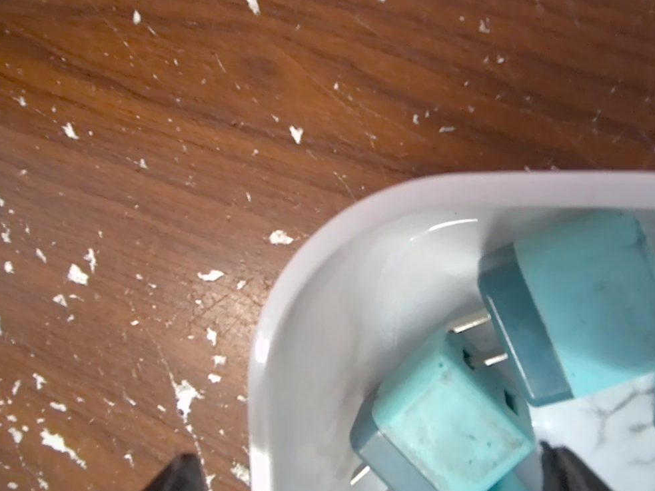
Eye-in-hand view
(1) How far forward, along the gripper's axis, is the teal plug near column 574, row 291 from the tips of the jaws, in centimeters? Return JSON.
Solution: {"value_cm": 3.8}
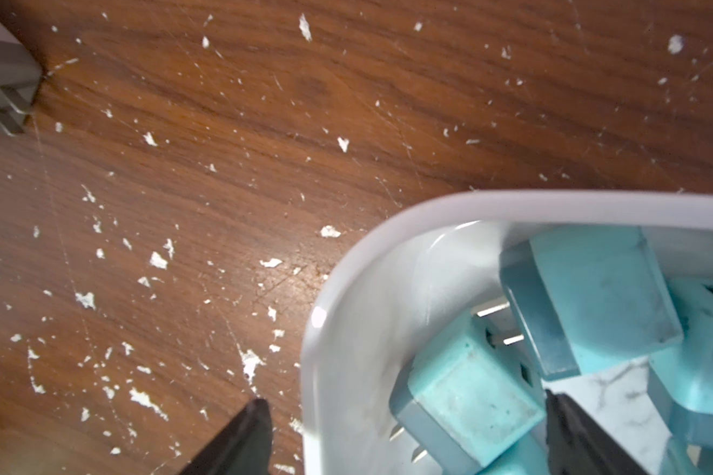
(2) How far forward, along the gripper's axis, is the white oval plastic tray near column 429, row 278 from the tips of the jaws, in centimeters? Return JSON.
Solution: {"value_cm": 6.2}
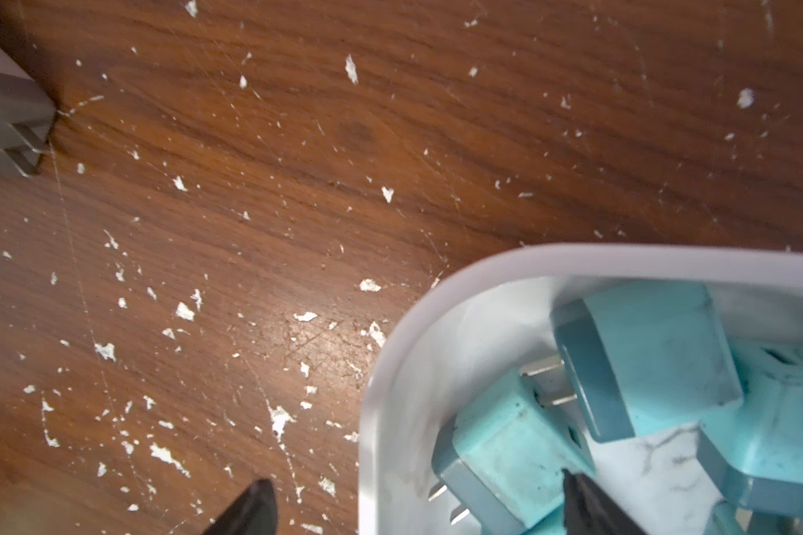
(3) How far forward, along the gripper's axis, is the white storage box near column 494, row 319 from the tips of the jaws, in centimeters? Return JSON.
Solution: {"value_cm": 6.7}
